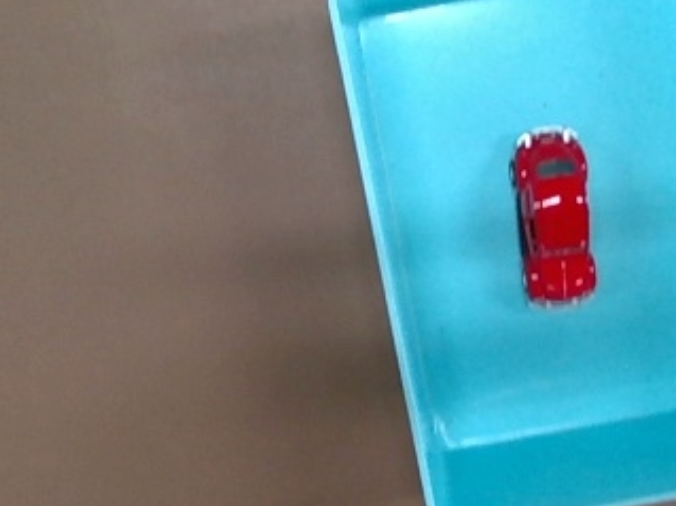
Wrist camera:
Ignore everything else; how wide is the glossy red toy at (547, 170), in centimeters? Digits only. 4.2
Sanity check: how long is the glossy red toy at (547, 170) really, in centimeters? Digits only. 11.0
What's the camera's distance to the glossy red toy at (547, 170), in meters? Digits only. 0.499
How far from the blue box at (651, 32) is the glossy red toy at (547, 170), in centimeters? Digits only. 11.1
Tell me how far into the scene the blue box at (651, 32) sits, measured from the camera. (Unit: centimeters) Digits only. 51.0
